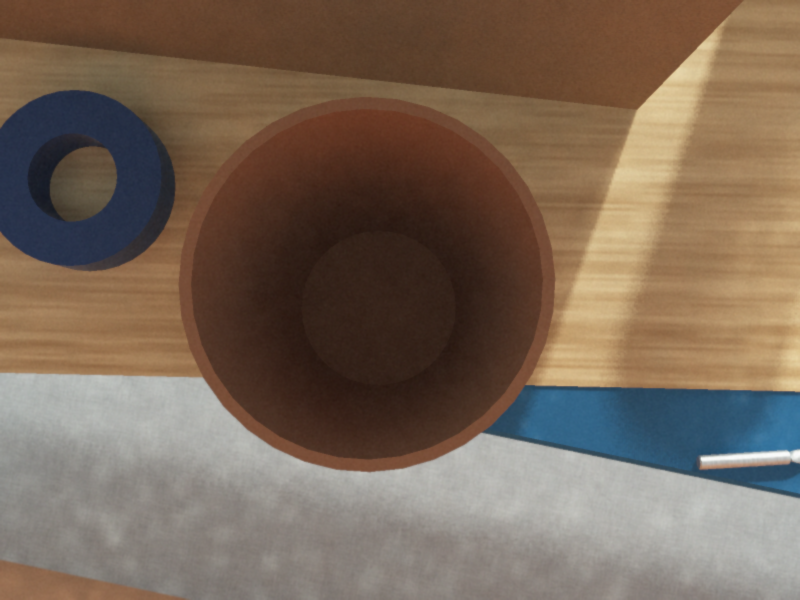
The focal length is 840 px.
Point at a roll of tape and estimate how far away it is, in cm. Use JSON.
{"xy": [38, 159], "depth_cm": 30.4}
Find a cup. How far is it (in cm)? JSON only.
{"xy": [366, 284], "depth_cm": 31.2}
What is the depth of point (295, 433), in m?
0.21
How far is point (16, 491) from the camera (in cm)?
101.2
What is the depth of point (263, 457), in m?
1.01
